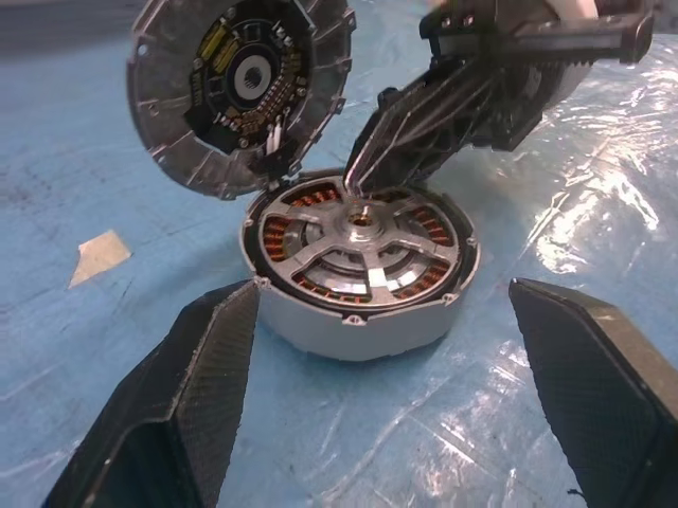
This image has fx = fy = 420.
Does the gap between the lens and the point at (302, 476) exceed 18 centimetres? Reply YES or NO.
NO.

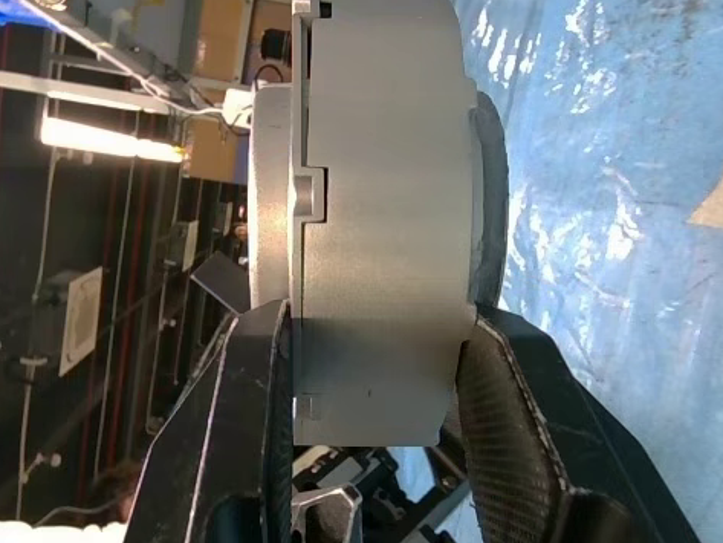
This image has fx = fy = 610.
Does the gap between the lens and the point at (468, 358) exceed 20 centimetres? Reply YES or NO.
NO.

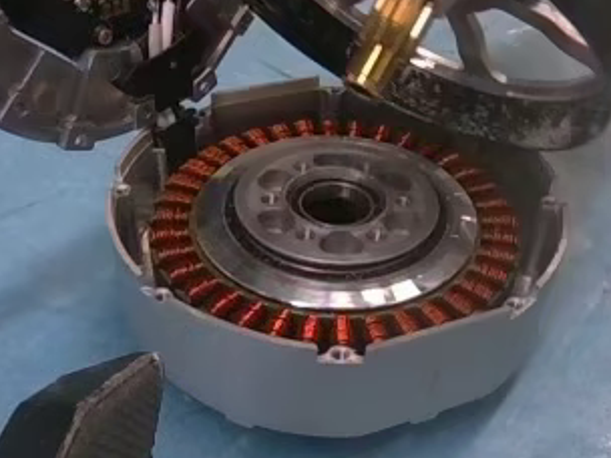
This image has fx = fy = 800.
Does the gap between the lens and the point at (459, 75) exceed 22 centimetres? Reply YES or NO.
NO.

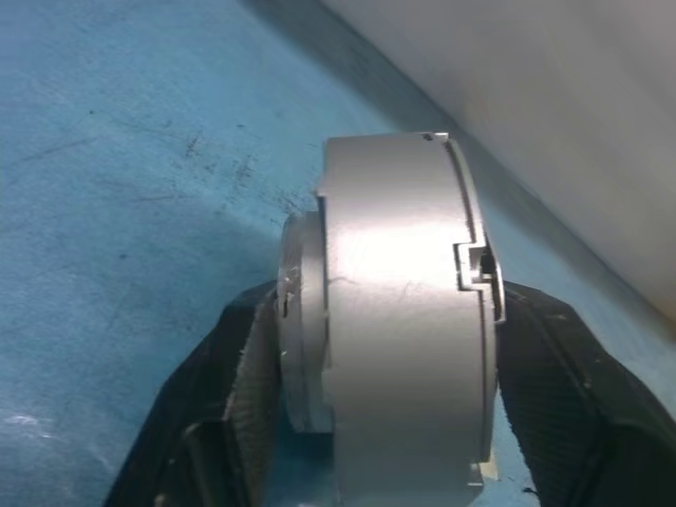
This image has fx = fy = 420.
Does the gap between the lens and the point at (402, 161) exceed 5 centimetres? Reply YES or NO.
YES.

